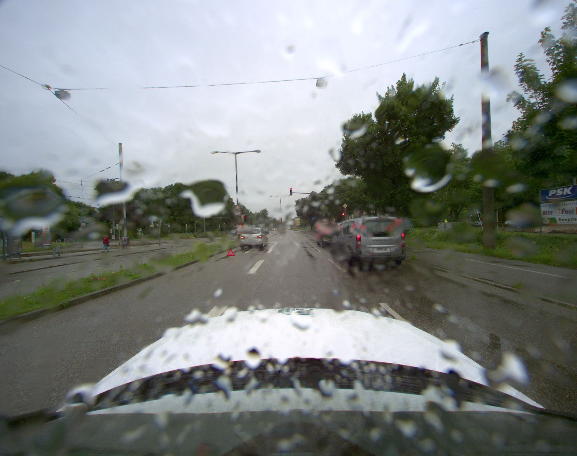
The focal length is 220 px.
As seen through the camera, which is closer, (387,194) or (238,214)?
(387,194)

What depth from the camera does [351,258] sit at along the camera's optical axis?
737 cm

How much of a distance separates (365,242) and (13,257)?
67.1 feet

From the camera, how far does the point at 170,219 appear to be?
213ft

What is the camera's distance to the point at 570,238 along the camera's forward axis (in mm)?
12315

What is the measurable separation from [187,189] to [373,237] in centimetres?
7417

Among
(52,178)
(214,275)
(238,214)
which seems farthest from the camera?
(52,178)

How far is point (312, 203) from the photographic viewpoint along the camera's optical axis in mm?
62610

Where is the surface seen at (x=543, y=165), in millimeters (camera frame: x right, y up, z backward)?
(8574, 2073, -7371)

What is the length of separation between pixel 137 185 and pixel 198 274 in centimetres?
9001

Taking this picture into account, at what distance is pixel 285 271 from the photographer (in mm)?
7352

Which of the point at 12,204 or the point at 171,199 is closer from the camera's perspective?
the point at 12,204

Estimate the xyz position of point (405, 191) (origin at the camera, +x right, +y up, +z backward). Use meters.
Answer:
(8.35, 2.60, -16.05)

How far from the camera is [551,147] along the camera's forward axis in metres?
6.98

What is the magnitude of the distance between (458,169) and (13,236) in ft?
225

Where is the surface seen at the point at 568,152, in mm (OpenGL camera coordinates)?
(8135, 2149, -6364)

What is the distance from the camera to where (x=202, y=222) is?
70.5 meters

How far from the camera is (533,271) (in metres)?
6.01

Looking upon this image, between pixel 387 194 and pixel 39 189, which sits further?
pixel 39 189

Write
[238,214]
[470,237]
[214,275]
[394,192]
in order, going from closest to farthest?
[214,275] → [394,192] → [470,237] → [238,214]

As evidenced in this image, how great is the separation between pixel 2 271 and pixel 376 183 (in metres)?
23.4

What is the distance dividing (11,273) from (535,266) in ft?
70.6

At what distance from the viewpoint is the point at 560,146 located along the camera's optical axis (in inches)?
257
